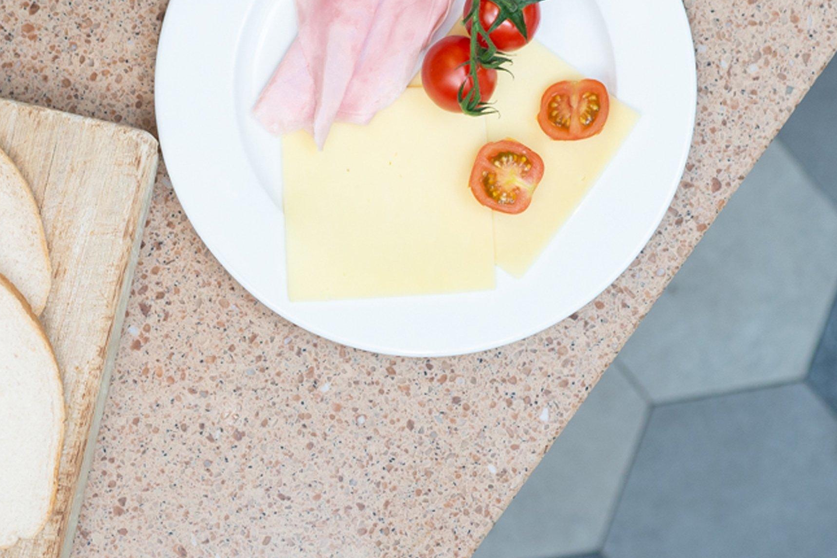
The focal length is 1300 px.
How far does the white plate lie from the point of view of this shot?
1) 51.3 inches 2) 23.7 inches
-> 2) 23.7 inches
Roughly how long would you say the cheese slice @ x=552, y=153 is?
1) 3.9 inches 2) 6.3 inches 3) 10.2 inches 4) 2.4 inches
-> 1) 3.9 inches
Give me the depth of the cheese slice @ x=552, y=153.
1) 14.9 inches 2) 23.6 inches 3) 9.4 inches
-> 2) 23.6 inches
